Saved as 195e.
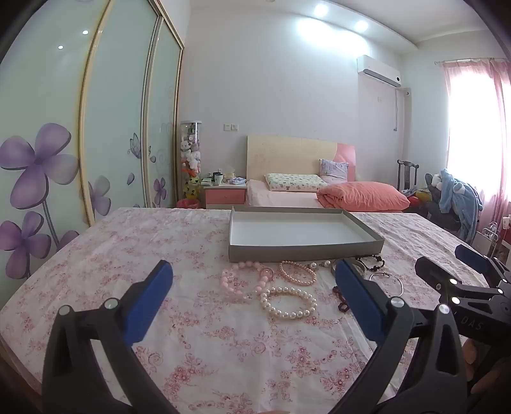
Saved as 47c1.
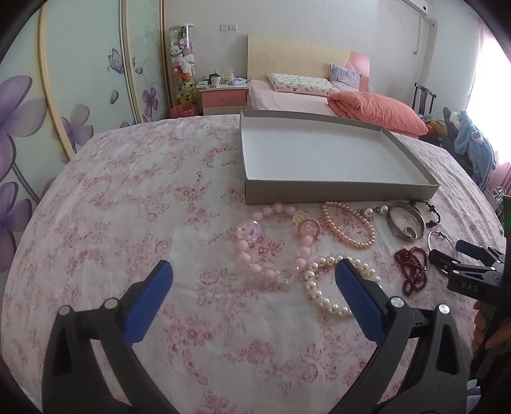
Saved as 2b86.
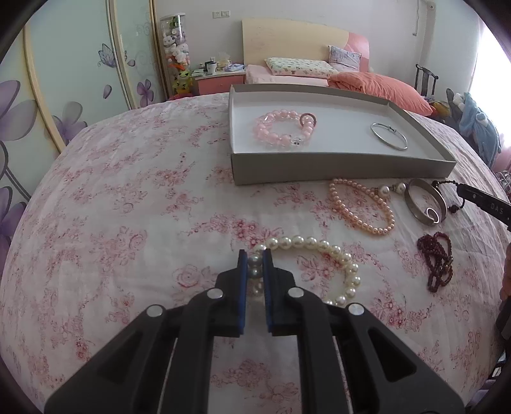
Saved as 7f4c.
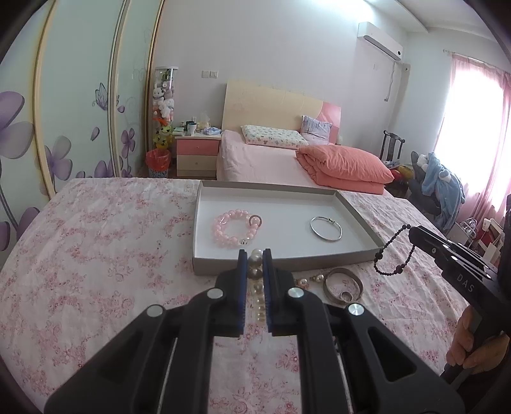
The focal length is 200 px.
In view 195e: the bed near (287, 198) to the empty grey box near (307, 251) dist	5 ft.
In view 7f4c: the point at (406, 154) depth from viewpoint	7 ft.
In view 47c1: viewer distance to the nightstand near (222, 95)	5 ft.
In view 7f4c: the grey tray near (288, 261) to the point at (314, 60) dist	8 ft.
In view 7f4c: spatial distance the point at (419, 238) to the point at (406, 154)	10 ft.
